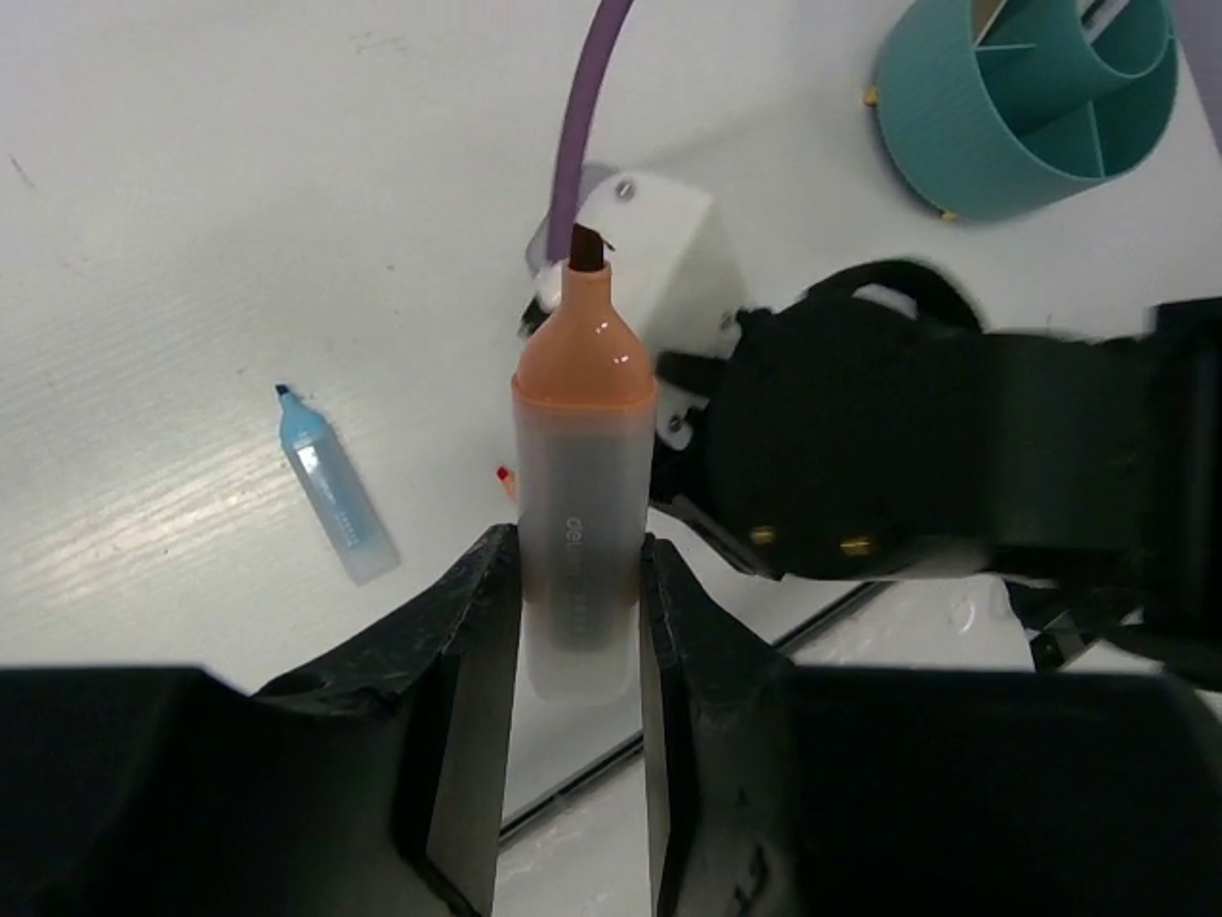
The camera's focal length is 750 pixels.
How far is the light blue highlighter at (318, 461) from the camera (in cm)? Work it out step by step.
Real size ≈ 10.2 cm
Edges: (280, 387), (378, 575)
Apparent size = √((378 - 280)² + (575 - 387)²) = 212 px
Distance from the camera = focal length × real size / apparent size = 750 × 10.2 / 212 = 36.1 cm
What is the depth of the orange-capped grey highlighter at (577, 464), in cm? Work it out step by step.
Real size ≈ 2.2 cm
Edges: (520, 464), (650, 464)
Apparent size = 650 - 520 = 130 px
Distance from the camera = focal length × real size / apparent size = 750 × 2.2 / 130 = 12.7 cm
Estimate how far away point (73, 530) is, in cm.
33.4
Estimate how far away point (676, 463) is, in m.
0.18
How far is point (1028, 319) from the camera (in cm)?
50.4
